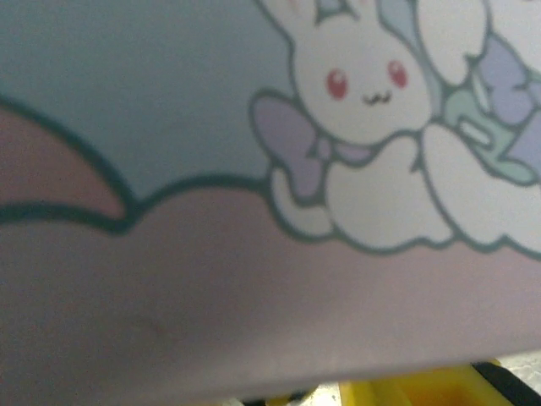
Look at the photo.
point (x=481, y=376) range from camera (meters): 0.06
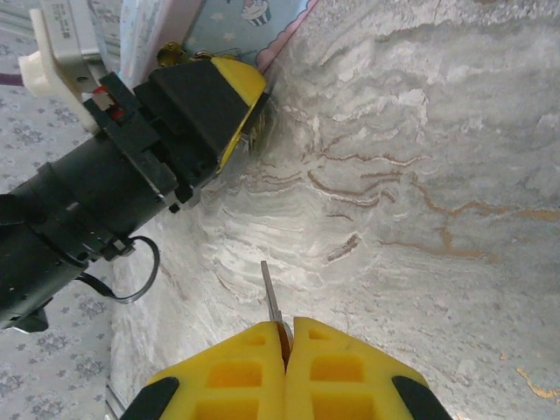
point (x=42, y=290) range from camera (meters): 0.17
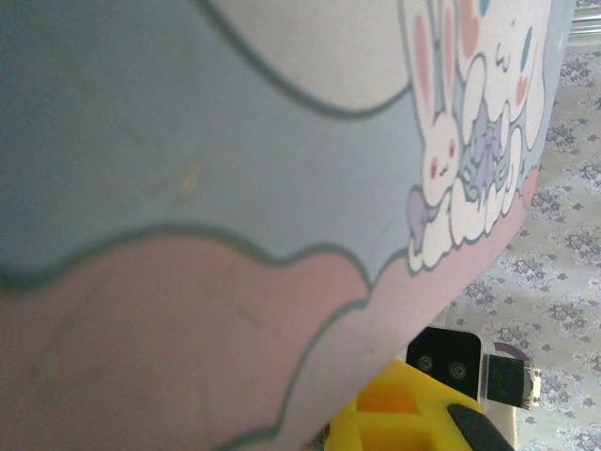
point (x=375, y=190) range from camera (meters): 0.06
